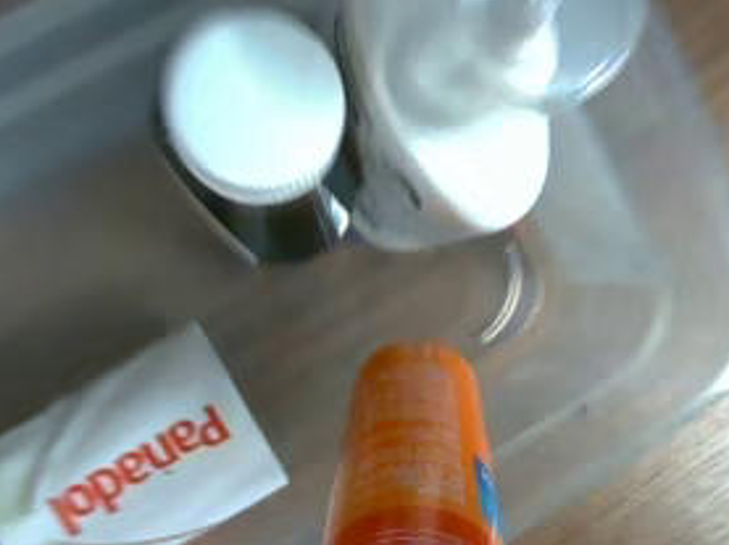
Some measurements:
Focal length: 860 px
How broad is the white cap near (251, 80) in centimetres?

3.0

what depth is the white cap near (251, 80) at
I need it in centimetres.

14.1

